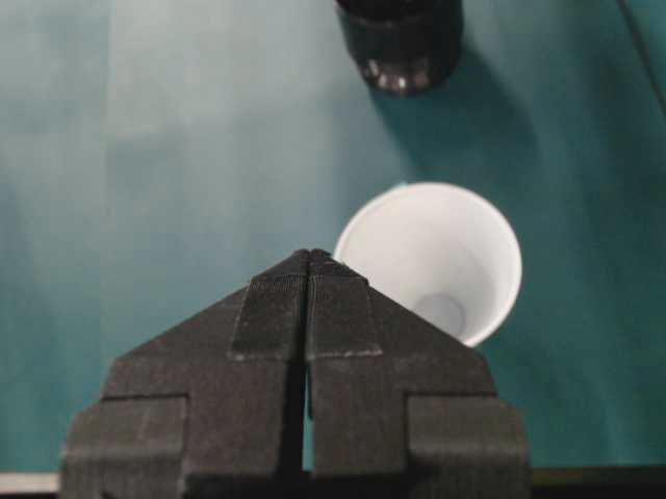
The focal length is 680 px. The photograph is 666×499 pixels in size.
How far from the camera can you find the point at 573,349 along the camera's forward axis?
337mm

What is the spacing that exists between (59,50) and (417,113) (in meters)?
0.233

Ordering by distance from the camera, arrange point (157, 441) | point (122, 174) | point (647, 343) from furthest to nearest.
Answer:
1. point (122, 174)
2. point (647, 343)
3. point (157, 441)

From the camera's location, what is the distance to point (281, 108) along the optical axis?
15.99 inches

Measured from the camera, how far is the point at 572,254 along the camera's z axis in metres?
0.356

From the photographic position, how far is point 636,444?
317mm

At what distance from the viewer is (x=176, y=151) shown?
40.2 cm

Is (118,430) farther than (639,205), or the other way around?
(639,205)

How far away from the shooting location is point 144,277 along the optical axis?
0.374 m

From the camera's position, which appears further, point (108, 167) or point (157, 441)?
point (108, 167)

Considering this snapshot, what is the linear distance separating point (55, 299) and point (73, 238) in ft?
0.122

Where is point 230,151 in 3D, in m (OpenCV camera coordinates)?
(-0.058, -0.064, 0.400)

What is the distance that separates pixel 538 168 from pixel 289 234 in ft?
0.467

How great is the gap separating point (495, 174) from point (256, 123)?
0.143m

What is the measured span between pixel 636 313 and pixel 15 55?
405 millimetres

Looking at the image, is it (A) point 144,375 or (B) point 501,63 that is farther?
(B) point 501,63

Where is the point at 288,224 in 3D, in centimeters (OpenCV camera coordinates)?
(-2.2, -2.0, 37.8)

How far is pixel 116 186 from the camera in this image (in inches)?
15.64

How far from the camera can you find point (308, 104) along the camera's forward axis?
40.3cm

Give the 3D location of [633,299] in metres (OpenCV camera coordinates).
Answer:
(0.155, 0.021, 0.344)

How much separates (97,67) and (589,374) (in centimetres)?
34.2

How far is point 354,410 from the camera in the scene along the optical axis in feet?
0.282

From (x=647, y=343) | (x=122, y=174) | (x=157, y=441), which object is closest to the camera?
(x=157, y=441)
